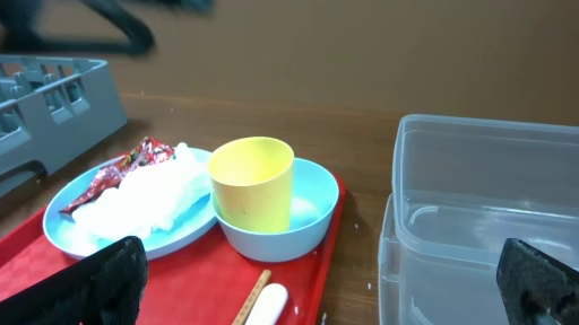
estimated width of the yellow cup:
6.4 centimeters
